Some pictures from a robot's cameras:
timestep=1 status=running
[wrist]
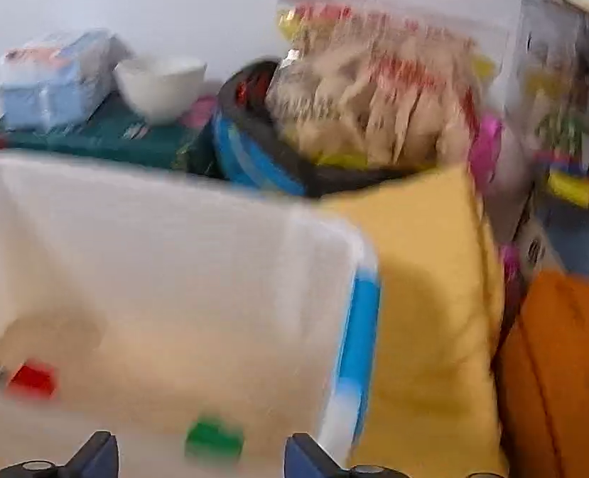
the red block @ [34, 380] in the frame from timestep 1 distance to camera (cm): 31.4
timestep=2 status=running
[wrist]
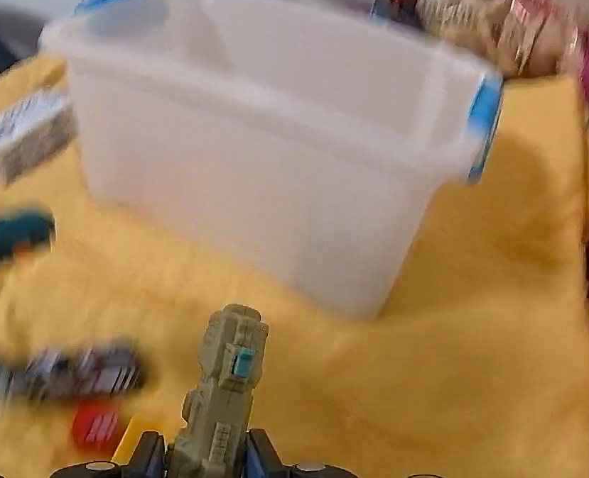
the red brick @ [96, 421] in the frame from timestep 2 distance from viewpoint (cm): 22.3
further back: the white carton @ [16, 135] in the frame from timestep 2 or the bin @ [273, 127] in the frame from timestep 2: white carton
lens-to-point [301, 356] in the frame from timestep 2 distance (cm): 29.6
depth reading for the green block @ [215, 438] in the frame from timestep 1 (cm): 30.3
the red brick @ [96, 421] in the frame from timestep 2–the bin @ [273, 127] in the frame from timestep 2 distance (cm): 17.1
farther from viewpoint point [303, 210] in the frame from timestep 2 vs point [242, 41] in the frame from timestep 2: point [242, 41] in the frame from timestep 2
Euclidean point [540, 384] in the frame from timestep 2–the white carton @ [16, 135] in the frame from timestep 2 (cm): 43.2
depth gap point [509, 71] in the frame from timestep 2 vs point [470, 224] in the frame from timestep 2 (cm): 10.1
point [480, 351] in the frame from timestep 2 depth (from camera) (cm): 32.2
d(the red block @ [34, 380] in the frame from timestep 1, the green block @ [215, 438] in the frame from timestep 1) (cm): 13.1
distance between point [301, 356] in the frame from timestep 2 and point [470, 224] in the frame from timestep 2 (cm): 22.2
